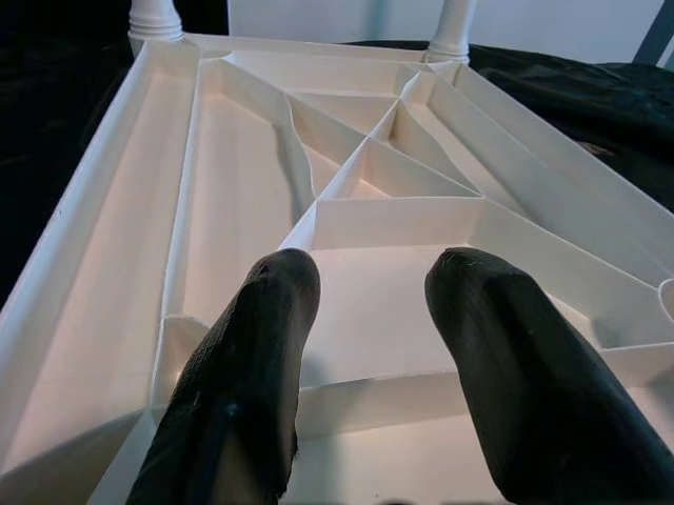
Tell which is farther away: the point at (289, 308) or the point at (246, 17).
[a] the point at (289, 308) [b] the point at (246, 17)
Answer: b
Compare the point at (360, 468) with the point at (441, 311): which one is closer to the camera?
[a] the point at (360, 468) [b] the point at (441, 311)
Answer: b
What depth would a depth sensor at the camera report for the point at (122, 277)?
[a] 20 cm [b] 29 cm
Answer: a
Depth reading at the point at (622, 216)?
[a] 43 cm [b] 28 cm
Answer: b
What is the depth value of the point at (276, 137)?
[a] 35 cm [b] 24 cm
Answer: a
